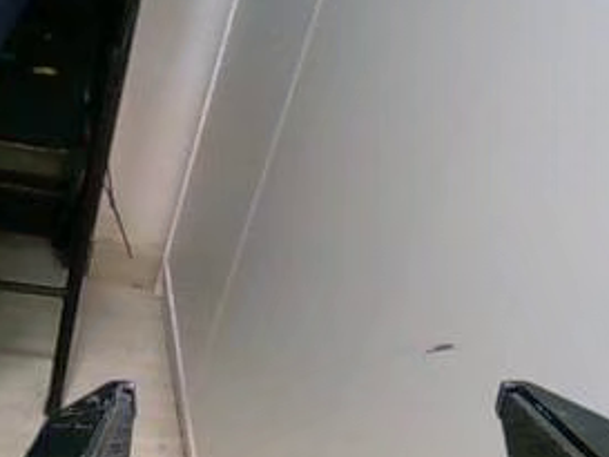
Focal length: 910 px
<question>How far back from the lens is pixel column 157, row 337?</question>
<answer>54.1 in</answer>
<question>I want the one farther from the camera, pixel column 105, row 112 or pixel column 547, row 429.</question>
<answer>Pixel column 105, row 112</answer>
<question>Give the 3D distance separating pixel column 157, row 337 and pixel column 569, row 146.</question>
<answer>38.3 in</answer>
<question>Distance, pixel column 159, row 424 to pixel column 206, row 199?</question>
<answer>12.4 in</answer>
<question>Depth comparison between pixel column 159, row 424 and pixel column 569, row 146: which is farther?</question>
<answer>Pixel column 159, row 424</answer>
